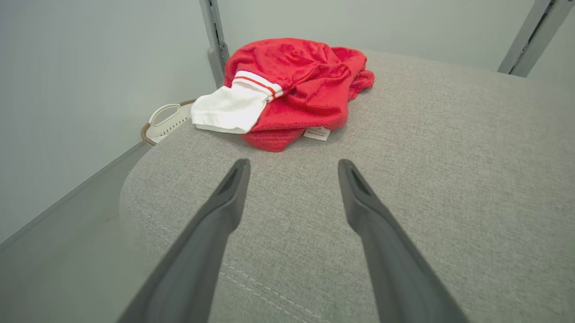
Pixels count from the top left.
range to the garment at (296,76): 23.3 cm
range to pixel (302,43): 31.4 cm
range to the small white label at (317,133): 23.7 cm
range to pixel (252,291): 15.5 cm
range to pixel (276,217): 18.2 cm
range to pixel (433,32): 59.4 cm
